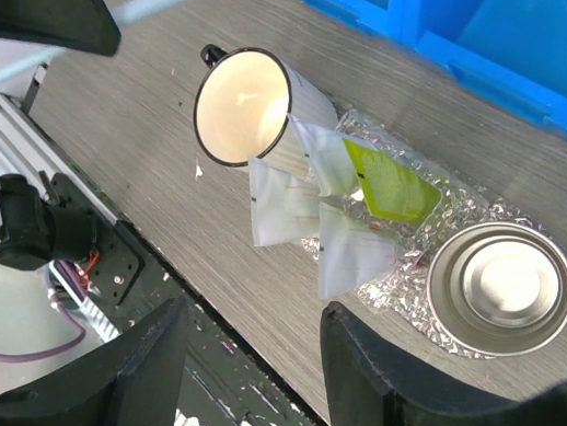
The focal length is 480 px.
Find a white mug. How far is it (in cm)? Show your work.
Location: (254, 91)
Opposite edges: (196, 100), (336, 121)
Size in the image = sqrt((336 - 196)^2 + (121 - 100)^2) = 142 px
Physical size ≈ 11.5 cm
Depth = focal length * physical size / size in the image = 480 * 11.5 / 142 = 38.9 cm
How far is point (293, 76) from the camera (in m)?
0.34
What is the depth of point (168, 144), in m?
0.53
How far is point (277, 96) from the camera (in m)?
0.38
